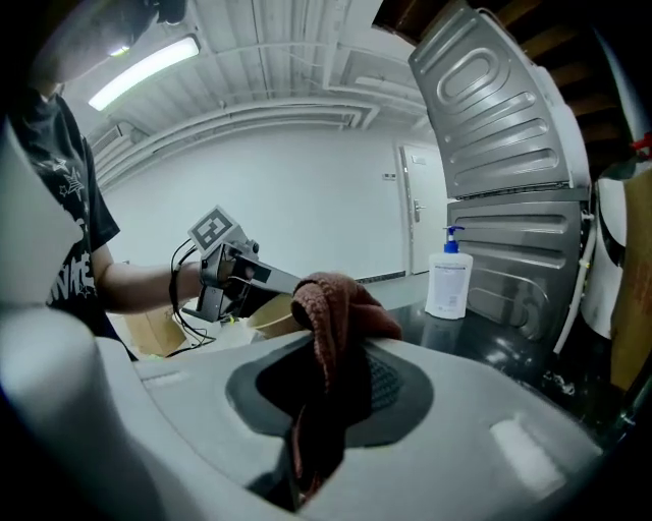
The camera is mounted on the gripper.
1. How far back from the lens is the surface at 451,165?
a. 2.7ft
b. 1.6ft
c. 4.5ft
b.
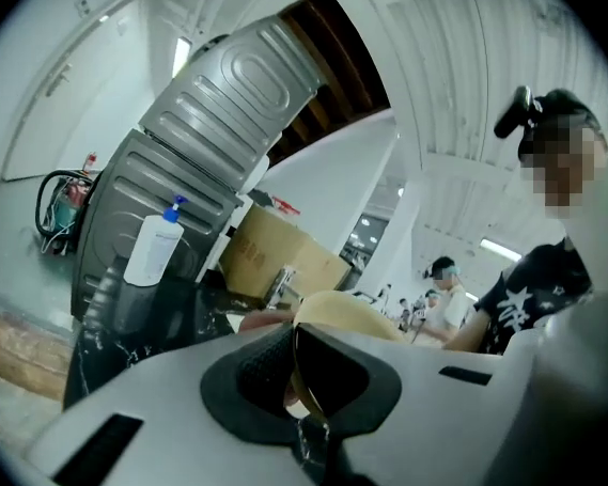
2. How far back from the lens is the ribbed metal panel located at 218,125?
a. 0.8ft
b. 3.4ft
c. 1.6ft
d. 7.2ft
c.
